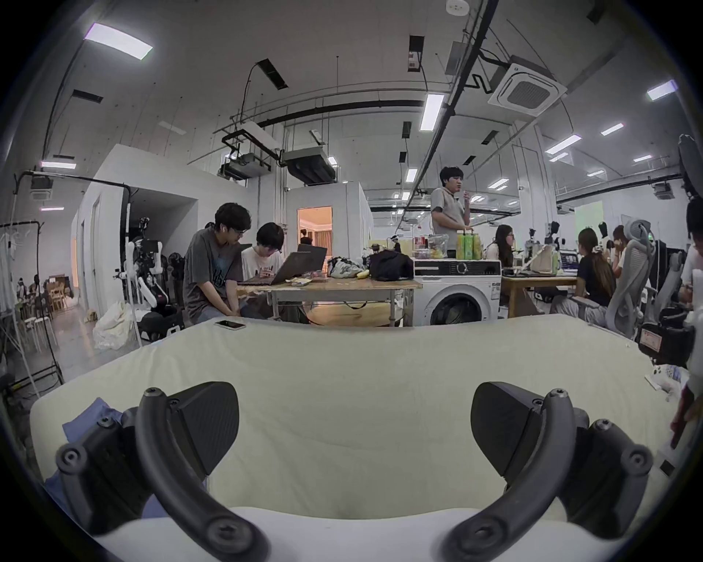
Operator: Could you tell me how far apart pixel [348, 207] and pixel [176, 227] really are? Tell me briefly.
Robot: The estimated distance from pixel [176, 227] to pixel [348, 207] is 15.6 feet.
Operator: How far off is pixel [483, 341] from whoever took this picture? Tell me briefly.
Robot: Seen from the camera, pixel [483, 341] lies at a depth of 2.1 feet.
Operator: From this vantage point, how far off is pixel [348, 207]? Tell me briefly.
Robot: Seen from the camera, pixel [348, 207] lies at a depth of 19.5 feet.
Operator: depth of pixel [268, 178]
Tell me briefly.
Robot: The estimated depth of pixel [268, 178] from the camera is 17.6 feet.
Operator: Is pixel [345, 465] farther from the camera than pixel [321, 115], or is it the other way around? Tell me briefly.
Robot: As for pixel [345, 465] and pixel [321, 115], the farther away is pixel [321, 115].
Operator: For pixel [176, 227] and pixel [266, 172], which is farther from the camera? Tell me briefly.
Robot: Of pixel [176, 227] and pixel [266, 172], the one sitting further away is pixel [266, 172].
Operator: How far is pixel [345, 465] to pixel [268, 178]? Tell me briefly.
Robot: In the real scene, pixel [345, 465] and pixel [268, 178] are separated by 21.6 feet, point to point.
